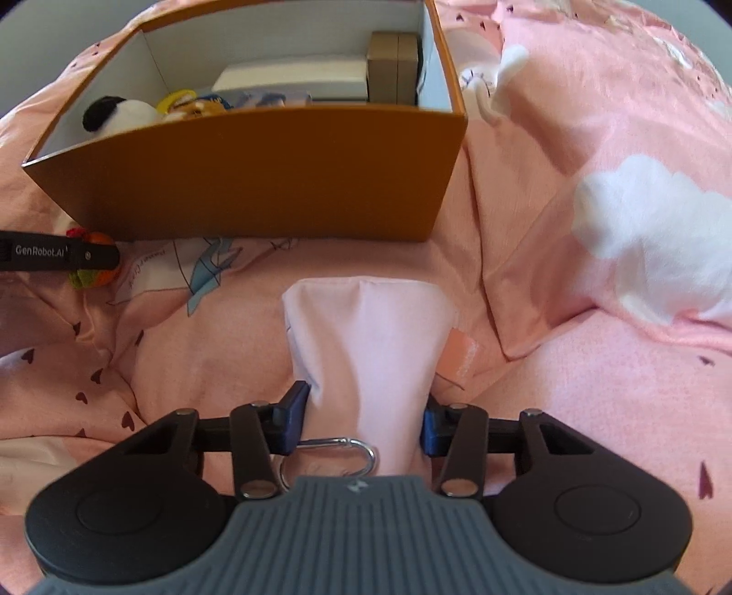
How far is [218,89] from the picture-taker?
0.258 meters

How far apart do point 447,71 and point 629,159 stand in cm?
12.0

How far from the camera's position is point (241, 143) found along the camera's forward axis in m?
0.148

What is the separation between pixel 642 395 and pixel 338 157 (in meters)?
0.176

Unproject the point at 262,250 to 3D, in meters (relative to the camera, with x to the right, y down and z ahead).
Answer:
(-0.069, -0.041, 0.229)

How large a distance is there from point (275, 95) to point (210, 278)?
143mm

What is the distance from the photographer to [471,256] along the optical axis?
21.7 cm

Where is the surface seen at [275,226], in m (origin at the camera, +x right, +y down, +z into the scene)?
(-0.058, -0.055, 0.219)

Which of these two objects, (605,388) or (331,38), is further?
(331,38)

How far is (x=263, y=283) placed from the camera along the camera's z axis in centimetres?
21.8

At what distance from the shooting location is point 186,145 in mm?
145

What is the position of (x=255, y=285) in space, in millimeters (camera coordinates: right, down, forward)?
(-71, -15, 218)

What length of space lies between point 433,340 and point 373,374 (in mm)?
24

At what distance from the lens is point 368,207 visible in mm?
197

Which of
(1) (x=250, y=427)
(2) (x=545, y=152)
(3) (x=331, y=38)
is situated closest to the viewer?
(1) (x=250, y=427)

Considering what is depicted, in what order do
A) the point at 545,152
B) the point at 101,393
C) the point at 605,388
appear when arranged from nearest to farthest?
the point at 605,388, the point at 101,393, the point at 545,152

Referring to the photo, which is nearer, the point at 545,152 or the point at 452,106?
the point at 452,106

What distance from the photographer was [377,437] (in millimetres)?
111

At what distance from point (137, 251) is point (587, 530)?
30.1 centimetres

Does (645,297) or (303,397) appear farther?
(645,297)

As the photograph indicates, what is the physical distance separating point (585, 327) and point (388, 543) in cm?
15.7

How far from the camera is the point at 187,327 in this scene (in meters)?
0.213

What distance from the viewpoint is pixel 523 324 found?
0.197 m
